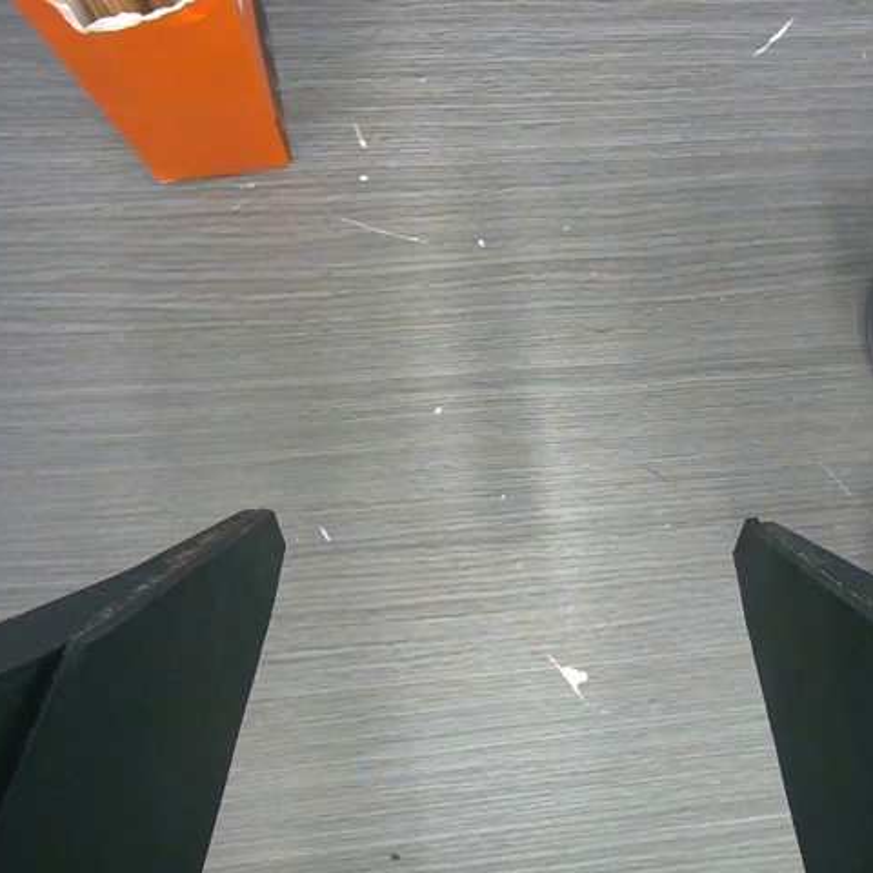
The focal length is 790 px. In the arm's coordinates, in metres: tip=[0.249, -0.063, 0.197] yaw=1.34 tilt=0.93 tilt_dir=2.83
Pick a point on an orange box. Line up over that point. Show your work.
Orange box: pixel (171, 64)
Where the gripper would land: (467, 507)
Offset right in the image ≈ -0.090 m
Offset up in the image ≈ 0.132 m
Image right, in the arm's axes = (cos(yaw), sin(yaw)) = (cos(1.34), sin(1.34)) = (0.229, 0.973)
Image up, in the arm's axes = (-sin(yaw), cos(yaw)) = (-0.973, 0.229)
Move = offset right × image right + offset up × image up = -0.090 × (0.229, 0.973) + 0.132 × (-0.973, 0.229) = (-0.149, -0.057) m
Goal = tip + move = (0.249, -0.063) + (-0.149, -0.057) = (0.100, -0.120) m
Distance to move = √((-0.149)² + (-0.057)²) = 0.160 m
Already lined up (within 0.02 m)? 0.160 ≥ 0.02, so no
